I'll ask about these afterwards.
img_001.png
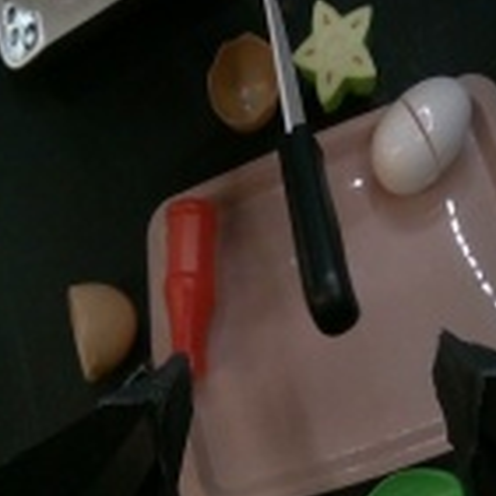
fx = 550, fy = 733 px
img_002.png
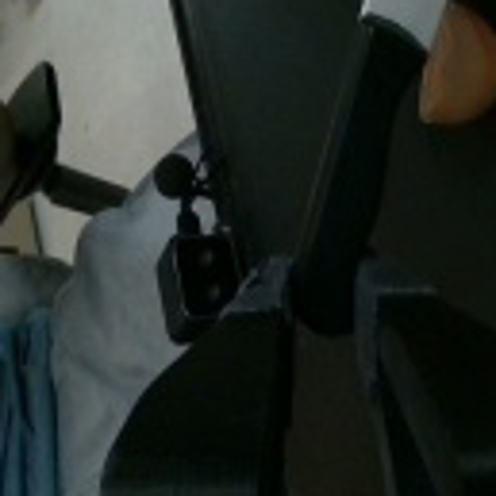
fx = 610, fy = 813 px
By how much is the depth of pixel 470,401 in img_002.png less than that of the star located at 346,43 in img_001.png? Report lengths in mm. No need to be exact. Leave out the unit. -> 232
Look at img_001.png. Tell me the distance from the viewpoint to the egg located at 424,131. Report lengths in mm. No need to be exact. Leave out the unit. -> 270
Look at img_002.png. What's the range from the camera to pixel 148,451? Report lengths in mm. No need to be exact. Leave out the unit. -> 77
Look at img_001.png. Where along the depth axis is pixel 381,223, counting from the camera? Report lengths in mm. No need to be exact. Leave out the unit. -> 293
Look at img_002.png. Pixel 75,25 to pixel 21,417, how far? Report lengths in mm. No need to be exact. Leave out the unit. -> 1407
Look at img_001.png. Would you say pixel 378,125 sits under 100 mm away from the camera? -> No
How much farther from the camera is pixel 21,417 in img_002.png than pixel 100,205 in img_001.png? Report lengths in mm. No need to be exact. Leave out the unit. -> 350
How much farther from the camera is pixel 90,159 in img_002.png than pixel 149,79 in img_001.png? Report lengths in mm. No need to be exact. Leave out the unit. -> 1409
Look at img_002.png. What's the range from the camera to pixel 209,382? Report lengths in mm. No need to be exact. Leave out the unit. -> 90
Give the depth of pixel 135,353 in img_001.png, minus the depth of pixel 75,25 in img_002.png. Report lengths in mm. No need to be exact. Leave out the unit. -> -1591
